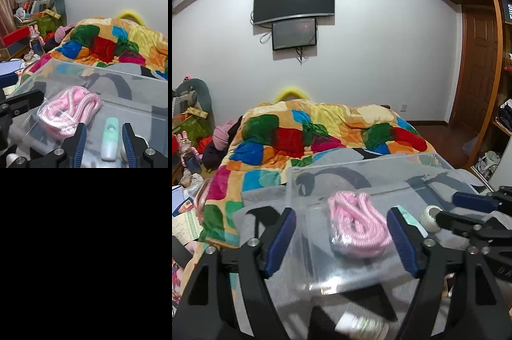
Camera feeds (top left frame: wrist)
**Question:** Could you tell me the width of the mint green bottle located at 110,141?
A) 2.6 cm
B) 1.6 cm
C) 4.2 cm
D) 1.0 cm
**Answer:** A) 2.6 cm

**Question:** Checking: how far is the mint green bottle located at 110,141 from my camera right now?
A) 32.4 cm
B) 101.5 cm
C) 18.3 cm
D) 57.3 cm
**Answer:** C) 18.3 cm

